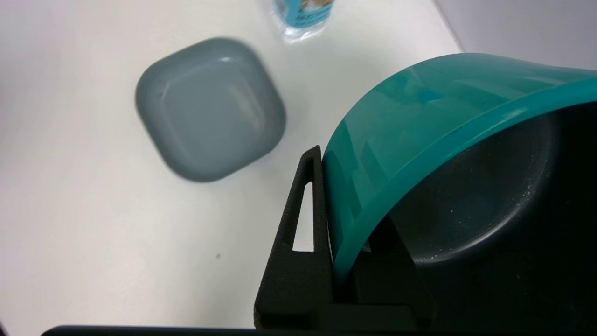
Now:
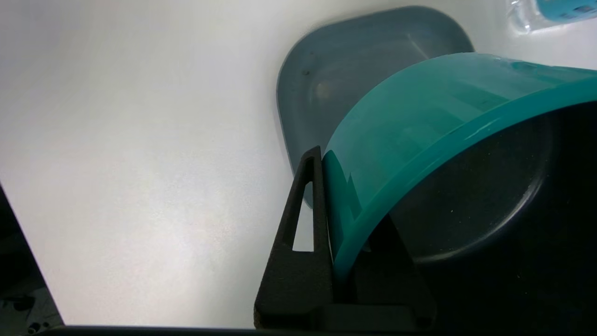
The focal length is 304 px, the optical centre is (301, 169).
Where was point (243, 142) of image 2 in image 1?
[128, 150]
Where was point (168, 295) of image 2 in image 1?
[91, 280]
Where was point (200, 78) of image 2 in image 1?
[89, 115]
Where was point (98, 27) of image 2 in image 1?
[9, 98]
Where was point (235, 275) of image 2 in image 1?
[142, 250]
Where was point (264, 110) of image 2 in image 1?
[138, 126]
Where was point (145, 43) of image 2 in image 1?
[46, 101]
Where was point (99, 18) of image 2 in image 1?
[9, 92]
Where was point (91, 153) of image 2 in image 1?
[13, 183]
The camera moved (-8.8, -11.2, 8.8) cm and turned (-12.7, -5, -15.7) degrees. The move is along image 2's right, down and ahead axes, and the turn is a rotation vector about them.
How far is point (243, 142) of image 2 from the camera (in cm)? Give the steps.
Match in image 1: (128, 150)
Lens distortion: small
Corrected for the turn = (128, 150) rotated by (12.7, 5, 15.7) degrees = (174, 39)
Shift in y = 39 - 142 = -103 px
Pixels from centre = 39 - 169 = -130 px
Depth = (focal length * move down - pixels from centre * move ahead) / shift = (304 * (-11.2) - (-130) * 8.8) / (-103) = (-3404.8 - (-1144)) / (-103) = -2260.8 / (-103) = 21.9 cm
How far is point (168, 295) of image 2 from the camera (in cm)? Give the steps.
Match in image 1: (91, 280)
Lens distortion: small
Corrected for the turn = (91, 280) rotated by (12.7, 5, 15.7) degrees = (123, 154)
Shift in y = 154 - 295 = -141 px
Pixels from centre = 154 - 169 = -15 px
Depth = (focal length * move down - pixels from centre * move ahead) / shift = (304 * (-11.2) - (-15) * 8.8) / (-141) = (-3404.8 - (-132)) / (-141) = -3272.8 / (-141) = 23.2 cm
